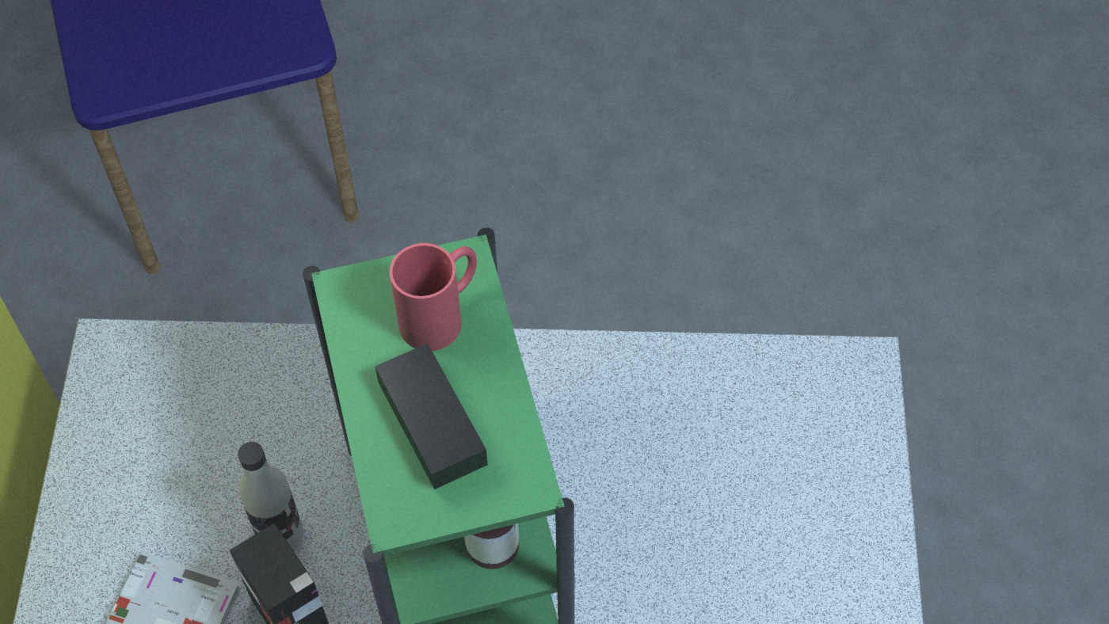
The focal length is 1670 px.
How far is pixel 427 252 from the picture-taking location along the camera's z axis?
1742 mm

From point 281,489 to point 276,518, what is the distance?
4.7 centimetres

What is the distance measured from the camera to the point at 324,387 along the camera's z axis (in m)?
2.262

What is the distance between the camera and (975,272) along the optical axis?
10.085ft

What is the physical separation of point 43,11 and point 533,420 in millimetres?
2110

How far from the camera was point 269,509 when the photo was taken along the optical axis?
201.9 cm

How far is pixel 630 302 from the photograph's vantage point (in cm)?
304.7

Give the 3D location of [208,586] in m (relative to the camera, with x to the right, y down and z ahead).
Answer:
(-0.435, 0.345, 2.096)

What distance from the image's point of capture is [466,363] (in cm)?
178.0

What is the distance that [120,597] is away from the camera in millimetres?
2089

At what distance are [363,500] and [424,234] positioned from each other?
1.475 meters

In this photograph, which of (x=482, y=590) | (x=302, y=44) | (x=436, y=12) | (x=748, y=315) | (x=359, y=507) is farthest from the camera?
(x=436, y=12)

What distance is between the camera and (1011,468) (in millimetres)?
2863

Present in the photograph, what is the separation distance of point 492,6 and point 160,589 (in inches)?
66.60

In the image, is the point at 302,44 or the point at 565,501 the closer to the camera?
the point at 565,501

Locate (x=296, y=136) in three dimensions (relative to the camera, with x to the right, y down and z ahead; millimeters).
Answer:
(-504, -343, 3256)

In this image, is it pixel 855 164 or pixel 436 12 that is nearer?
pixel 855 164
